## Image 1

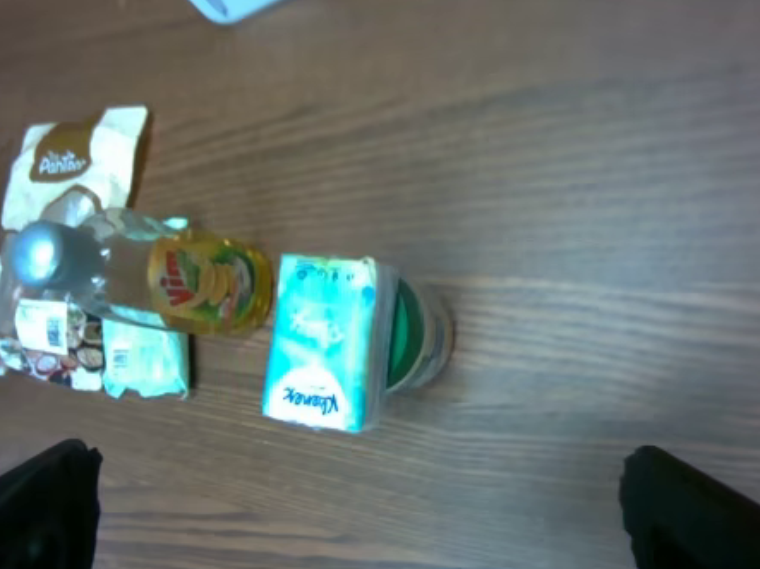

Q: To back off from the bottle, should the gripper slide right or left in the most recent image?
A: right
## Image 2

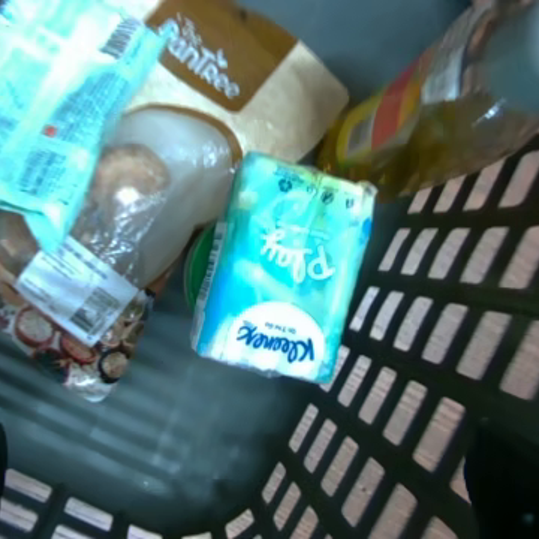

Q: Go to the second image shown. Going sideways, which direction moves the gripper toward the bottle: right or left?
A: right
